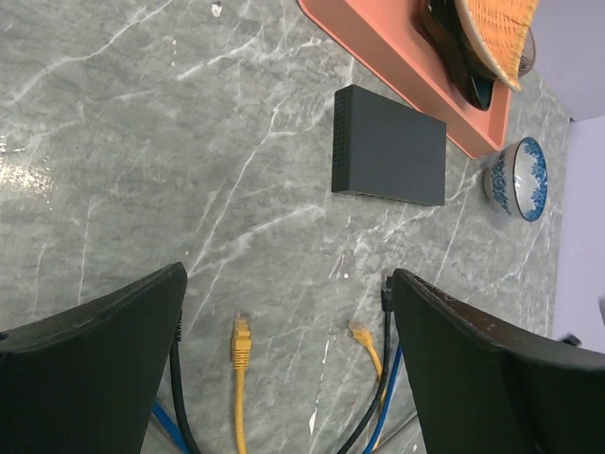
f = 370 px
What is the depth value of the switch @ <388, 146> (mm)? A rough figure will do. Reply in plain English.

About 371 millimeters from the camera.

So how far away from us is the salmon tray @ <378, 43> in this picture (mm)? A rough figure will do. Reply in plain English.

I'd estimate 357 millimeters.

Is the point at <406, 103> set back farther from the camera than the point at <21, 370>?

yes

